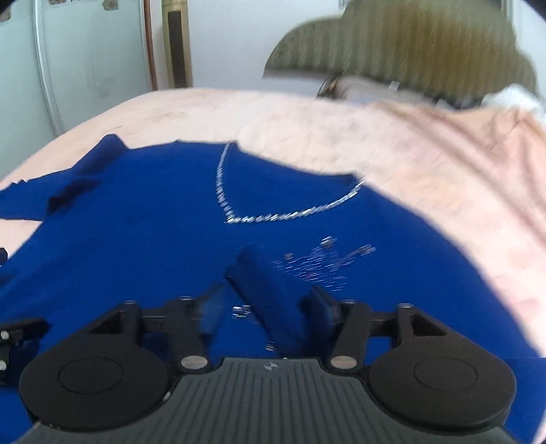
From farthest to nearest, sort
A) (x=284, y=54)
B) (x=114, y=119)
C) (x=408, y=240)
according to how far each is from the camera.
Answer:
(x=284, y=54), (x=114, y=119), (x=408, y=240)

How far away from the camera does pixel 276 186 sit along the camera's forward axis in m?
0.29

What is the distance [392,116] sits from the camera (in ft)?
1.57

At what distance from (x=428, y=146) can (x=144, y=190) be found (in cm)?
46.7

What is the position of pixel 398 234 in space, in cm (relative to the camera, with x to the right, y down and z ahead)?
(12.9, 0.5, 22.9)

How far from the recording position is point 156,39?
1.13 metres

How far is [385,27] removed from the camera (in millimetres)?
891

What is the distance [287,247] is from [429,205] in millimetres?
190

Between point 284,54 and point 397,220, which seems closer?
point 397,220

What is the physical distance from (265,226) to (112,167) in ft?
0.91

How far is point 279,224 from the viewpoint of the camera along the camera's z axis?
0.25 meters

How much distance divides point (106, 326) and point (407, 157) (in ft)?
1.39

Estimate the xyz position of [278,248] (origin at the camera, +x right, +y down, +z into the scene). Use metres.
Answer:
(0.008, 0.017, 0.223)

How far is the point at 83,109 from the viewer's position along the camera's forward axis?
88.3cm

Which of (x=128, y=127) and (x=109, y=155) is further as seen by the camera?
(x=128, y=127)

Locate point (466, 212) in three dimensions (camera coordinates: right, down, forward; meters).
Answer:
(0.253, -0.021, 0.254)

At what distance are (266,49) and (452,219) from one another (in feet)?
4.35

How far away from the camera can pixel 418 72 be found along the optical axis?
3.302 feet

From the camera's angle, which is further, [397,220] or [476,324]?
[397,220]

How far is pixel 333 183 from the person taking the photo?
0.968ft

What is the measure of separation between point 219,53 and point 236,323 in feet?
4.89

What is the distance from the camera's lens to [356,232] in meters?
0.23

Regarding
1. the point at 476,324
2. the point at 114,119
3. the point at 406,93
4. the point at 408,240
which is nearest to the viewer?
the point at 476,324
